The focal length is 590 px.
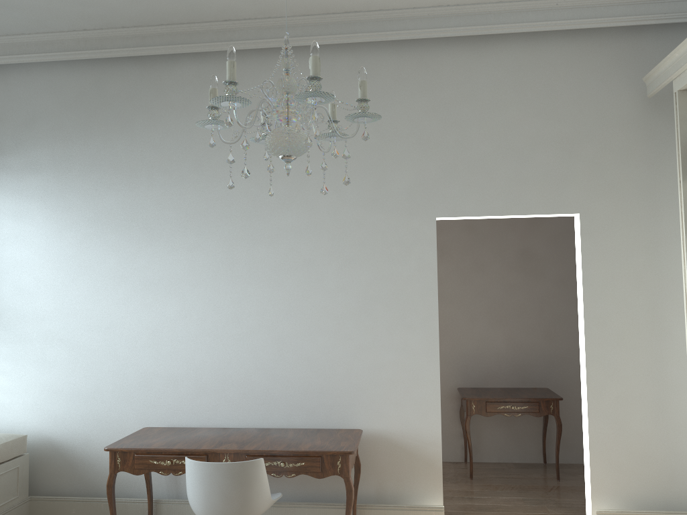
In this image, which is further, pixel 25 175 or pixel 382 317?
pixel 25 175

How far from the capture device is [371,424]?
3839 mm

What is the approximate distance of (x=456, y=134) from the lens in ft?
12.8

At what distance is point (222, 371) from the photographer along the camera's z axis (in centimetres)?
397

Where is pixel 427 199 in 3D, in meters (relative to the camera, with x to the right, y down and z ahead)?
(0.55, -0.38, 3.89)

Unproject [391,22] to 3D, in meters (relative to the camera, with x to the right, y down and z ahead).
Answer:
(0.31, -1.53, 3.87)

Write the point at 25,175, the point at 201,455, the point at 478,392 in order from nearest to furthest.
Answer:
the point at 201,455
the point at 25,175
the point at 478,392

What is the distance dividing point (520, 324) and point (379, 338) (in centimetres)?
201

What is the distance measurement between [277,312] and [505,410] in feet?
6.96

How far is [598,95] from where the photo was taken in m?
3.81

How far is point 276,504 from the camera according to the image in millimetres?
3782

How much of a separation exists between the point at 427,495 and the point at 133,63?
3.52 meters

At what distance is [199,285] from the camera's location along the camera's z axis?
4.02 meters

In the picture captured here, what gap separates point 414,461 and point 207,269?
72.7 inches

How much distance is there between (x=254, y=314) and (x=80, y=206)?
1458 mm

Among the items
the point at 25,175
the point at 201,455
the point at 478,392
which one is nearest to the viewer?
the point at 201,455

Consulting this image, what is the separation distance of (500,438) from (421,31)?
139 inches

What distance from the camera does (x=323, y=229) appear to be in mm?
3952

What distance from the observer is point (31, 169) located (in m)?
4.21

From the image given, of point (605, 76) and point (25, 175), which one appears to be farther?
point (25, 175)

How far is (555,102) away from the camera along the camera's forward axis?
12.6 ft

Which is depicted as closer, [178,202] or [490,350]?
[178,202]

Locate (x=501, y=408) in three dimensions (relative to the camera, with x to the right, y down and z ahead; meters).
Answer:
(1.27, 1.21, 4.80)
